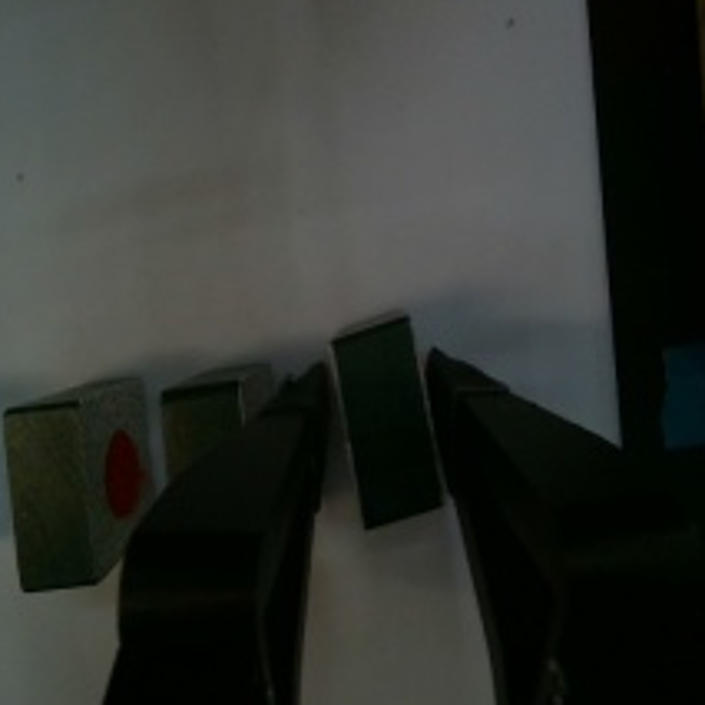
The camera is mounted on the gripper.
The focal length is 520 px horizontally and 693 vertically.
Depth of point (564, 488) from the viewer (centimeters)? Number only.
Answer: 8.0
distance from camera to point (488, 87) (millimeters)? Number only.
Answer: 159
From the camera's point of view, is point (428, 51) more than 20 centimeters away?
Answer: Nope
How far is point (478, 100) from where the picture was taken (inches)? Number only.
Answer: 6.3
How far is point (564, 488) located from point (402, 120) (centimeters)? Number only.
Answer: 10.9
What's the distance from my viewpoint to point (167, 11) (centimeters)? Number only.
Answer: 16.2
